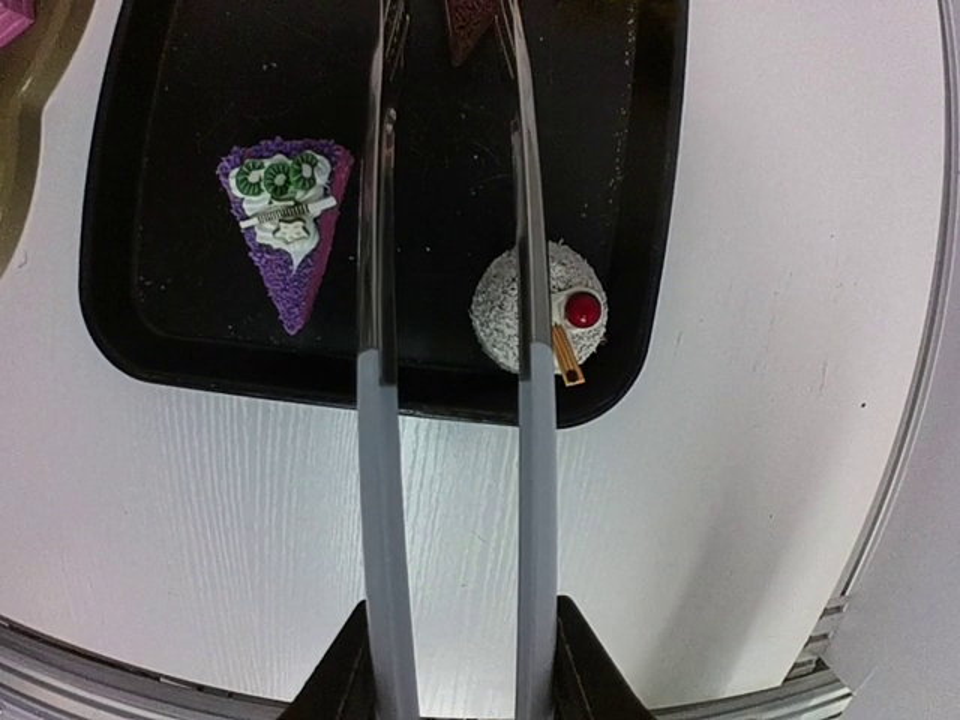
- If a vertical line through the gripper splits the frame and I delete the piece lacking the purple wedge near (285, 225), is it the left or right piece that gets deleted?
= right
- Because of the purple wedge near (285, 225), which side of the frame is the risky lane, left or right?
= left
